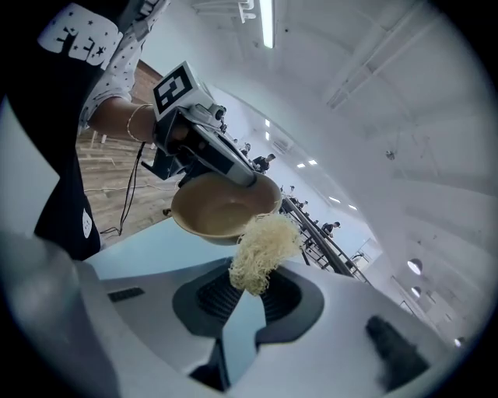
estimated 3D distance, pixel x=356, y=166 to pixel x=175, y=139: 377.2 cm
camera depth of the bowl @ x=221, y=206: 16.8 cm
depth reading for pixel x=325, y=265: 362.1 cm
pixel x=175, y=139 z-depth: 12.5 cm
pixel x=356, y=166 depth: 242.8 cm
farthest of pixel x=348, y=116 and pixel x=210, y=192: Pixel x=348, y=116
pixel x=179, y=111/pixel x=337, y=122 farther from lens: Pixel x=337, y=122
